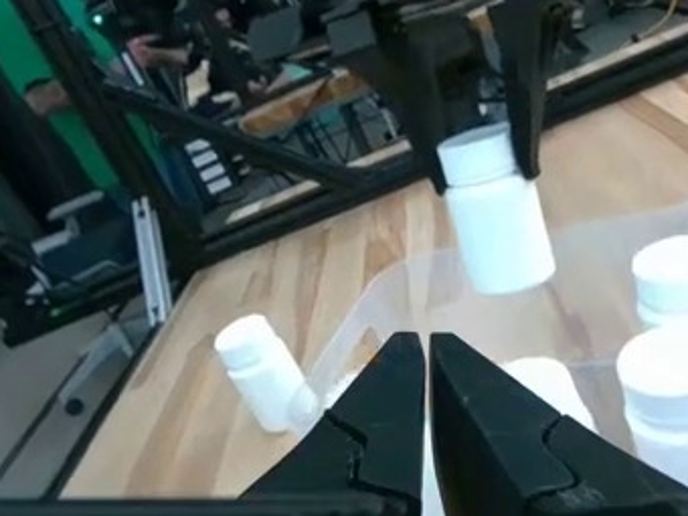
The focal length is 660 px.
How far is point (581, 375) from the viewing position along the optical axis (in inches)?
13.85

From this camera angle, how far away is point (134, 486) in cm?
45.7

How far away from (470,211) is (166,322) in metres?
0.486

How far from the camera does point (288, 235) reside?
0.779 meters

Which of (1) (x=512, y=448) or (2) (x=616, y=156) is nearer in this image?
(1) (x=512, y=448)

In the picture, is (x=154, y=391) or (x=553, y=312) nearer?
(x=553, y=312)

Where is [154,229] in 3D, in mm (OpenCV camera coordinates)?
(-220, -33, 782)

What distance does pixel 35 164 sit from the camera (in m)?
3.603

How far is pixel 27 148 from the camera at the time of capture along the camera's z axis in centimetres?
357.3

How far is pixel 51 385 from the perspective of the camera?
3.193 m

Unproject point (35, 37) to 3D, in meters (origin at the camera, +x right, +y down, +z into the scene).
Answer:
(-0.320, -0.230, 0.697)

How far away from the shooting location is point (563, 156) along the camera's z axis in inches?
24.56

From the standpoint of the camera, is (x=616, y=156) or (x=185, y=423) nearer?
(x=185, y=423)

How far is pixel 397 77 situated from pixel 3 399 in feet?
11.715

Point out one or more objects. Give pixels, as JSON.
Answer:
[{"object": "person", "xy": [11, 37]}]

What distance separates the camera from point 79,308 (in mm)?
877

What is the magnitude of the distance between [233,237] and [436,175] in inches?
21.02

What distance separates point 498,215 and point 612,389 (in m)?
0.119
